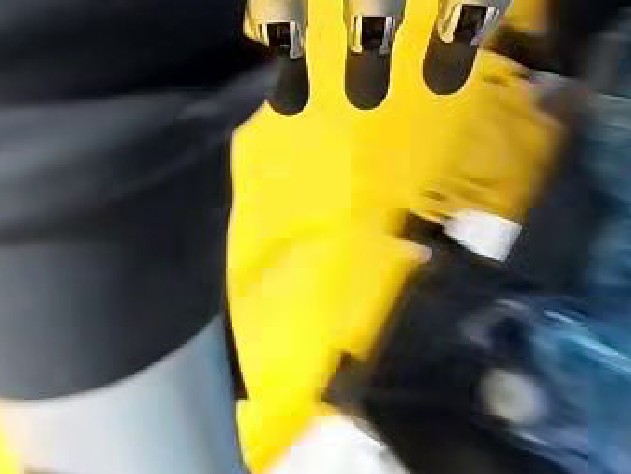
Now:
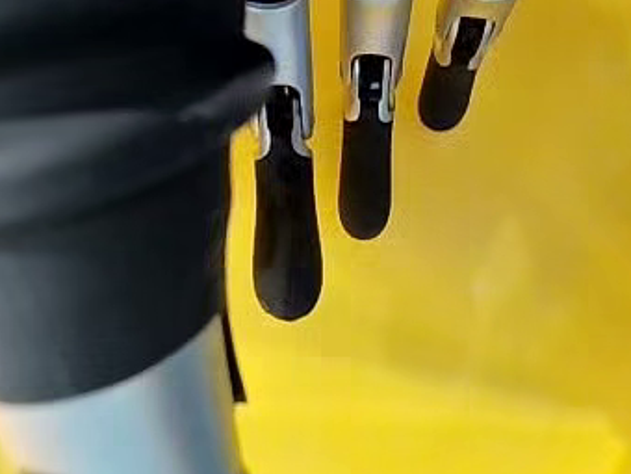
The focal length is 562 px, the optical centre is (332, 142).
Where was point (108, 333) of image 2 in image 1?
on the gripper
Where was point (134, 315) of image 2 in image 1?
on the gripper
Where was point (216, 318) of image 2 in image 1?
on the gripper
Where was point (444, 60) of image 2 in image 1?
on the gripper
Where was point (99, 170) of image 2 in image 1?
on the gripper
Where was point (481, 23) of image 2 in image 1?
on the gripper
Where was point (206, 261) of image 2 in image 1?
on the gripper
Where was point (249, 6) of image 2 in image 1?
on the gripper
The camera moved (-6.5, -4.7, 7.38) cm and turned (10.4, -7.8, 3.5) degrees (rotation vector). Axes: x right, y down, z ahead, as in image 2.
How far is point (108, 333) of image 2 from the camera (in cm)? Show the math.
In image 1: it moves with the camera, so can't triangulate
Estimated depth ≈ 5.7 cm
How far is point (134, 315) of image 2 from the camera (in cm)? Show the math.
In image 1: it moves with the camera, so can't triangulate
Estimated depth ≈ 5.7 cm
